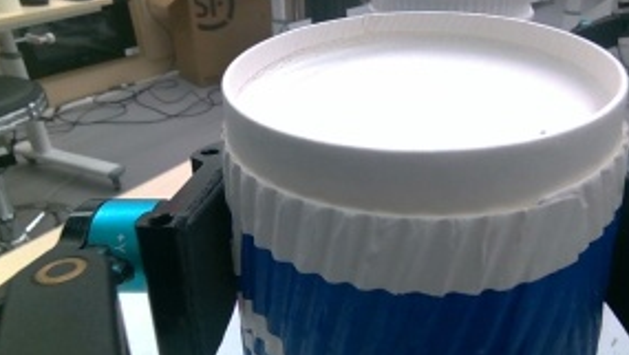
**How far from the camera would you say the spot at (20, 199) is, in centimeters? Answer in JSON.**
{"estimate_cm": 171}

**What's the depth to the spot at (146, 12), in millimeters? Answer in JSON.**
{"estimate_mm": 2668}

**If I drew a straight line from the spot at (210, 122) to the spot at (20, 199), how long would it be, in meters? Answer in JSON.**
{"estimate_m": 0.81}

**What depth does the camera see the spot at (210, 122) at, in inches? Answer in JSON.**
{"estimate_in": 89}

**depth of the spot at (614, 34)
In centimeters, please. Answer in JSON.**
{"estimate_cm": 33}

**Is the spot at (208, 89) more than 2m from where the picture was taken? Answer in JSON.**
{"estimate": true}

